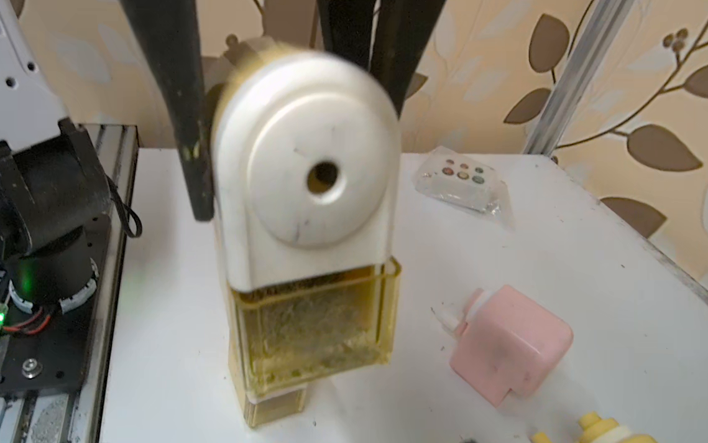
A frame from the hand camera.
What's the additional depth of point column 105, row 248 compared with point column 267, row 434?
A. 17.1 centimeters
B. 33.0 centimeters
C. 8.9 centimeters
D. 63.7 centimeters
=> C
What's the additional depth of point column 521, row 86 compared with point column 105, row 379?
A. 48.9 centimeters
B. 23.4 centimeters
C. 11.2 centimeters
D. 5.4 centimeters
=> A
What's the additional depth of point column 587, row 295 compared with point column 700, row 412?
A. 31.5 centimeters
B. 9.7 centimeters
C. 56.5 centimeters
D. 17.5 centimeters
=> B
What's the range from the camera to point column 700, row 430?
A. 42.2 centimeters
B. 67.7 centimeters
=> A
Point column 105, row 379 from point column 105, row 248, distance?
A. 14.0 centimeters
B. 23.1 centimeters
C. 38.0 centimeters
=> A
